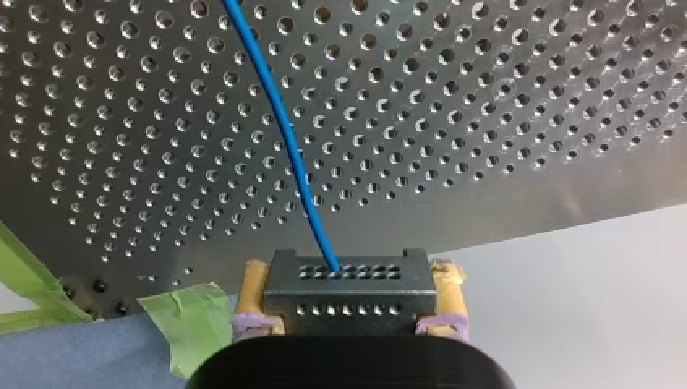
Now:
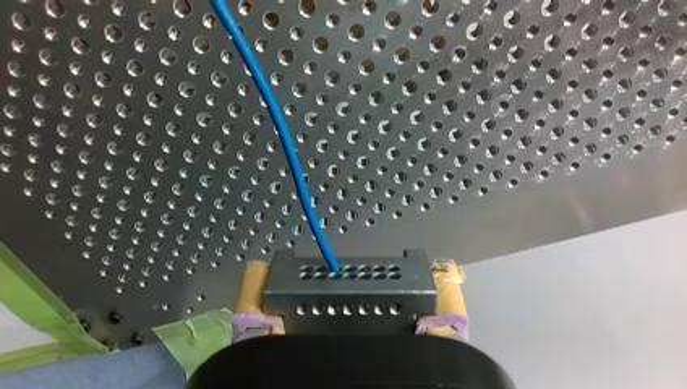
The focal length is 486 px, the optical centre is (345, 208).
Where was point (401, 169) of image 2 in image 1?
[397, 149]
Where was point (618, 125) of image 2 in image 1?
[617, 116]
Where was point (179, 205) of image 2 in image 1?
[169, 174]
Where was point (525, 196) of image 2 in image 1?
[520, 184]
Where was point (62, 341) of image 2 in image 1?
[44, 308]
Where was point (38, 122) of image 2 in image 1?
[26, 81]
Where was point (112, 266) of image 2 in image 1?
[99, 234]
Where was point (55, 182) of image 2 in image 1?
[43, 145]
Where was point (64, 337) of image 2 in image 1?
[46, 305]
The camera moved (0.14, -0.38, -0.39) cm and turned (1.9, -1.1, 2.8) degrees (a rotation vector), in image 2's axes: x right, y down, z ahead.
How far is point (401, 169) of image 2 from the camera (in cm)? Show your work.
In image 1: (397, 149)
Lens distortion: small
Corrected for the turn = (397, 149) rotated by (-1.9, 1.1, -2.8) degrees = (404, 162)
Parallax in y = 162 - 169 = -7 px, too small to triangulate
Depth by eye: about 31.7 cm
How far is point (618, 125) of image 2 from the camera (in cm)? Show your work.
In image 1: (617, 116)
Lens distortion: small
Corrected for the turn = (617, 116) rotated by (-1.9, 1.1, -2.8) degrees = (623, 118)
Parallax in y = 118 - 125 = -7 px, too small to triangulate
Depth by eye: about 30.6 cm
